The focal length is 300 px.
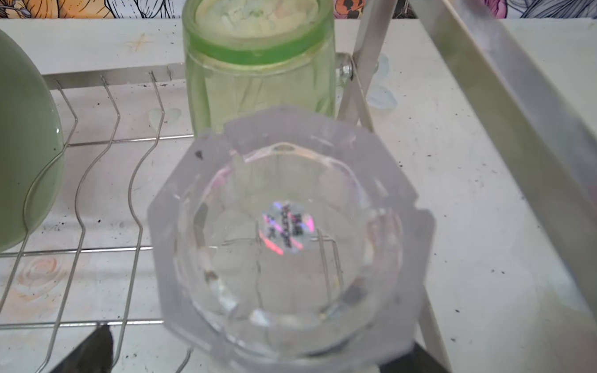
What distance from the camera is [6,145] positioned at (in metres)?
0.159

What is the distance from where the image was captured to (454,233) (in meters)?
0.238

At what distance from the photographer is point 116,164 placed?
24.2 centimetres

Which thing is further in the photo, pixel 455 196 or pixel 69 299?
pixel 455 196

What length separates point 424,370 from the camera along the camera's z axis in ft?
0.270

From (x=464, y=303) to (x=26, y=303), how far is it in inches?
11.46

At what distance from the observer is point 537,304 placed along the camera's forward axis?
8.62 inches

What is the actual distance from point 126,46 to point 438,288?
0.392 meters

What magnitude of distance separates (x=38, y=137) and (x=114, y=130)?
88mm

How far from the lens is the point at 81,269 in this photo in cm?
19.4

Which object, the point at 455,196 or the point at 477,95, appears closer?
the point at 477,95

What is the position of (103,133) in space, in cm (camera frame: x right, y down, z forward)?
(-18.9, -4.8, 25.9)

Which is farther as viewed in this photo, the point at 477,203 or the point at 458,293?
the point at 477,203

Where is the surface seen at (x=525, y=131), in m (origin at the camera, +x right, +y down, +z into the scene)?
(0.052, -0.012, 0.080)

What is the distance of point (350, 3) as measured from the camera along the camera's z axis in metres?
0.396

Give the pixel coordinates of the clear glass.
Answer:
[284,242]

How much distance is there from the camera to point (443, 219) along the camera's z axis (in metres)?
0.243
